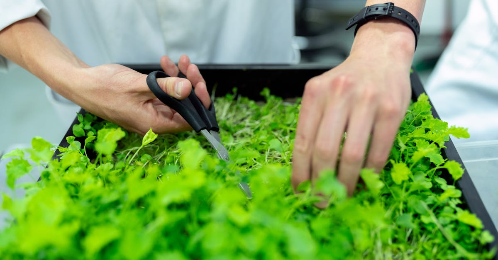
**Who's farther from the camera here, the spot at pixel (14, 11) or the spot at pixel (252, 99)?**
spot at pixel (252, 99)

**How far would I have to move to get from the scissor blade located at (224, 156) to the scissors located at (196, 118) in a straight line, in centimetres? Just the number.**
5.3

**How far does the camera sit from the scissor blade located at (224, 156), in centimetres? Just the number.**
53.0

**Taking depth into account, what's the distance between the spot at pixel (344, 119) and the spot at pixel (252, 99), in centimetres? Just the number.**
28.9

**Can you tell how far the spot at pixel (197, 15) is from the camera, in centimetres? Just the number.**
71.3

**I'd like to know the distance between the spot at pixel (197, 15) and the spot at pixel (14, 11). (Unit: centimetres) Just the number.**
24.3

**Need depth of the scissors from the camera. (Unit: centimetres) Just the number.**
53.6

